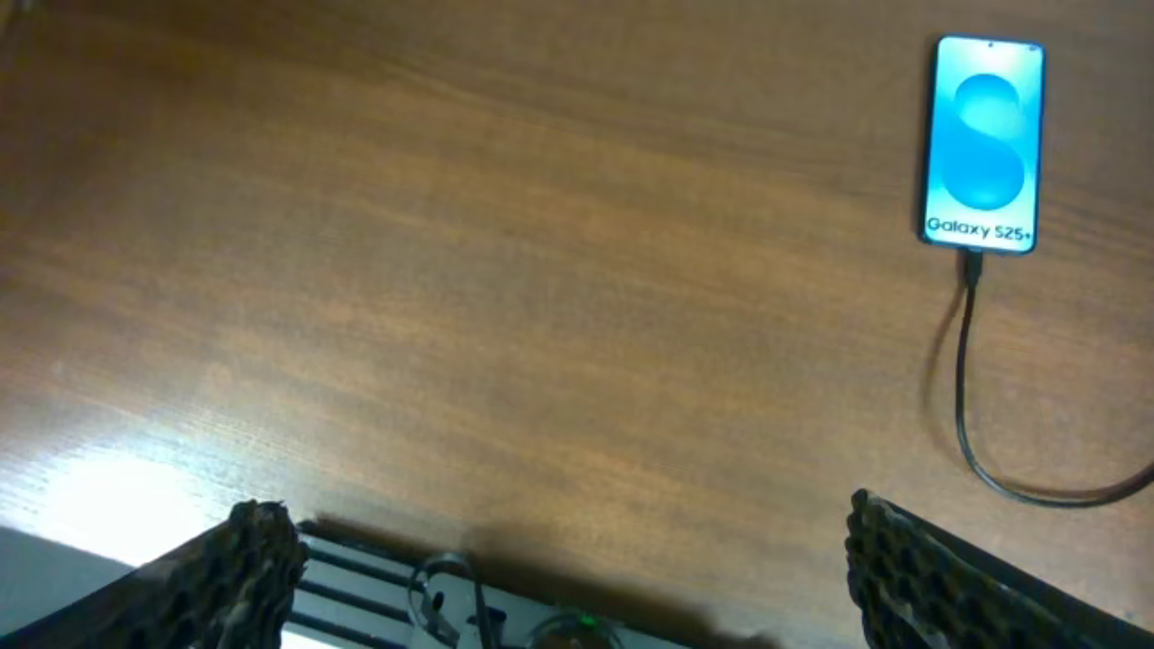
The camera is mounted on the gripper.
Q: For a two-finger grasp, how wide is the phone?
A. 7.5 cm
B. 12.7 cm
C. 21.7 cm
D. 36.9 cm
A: A
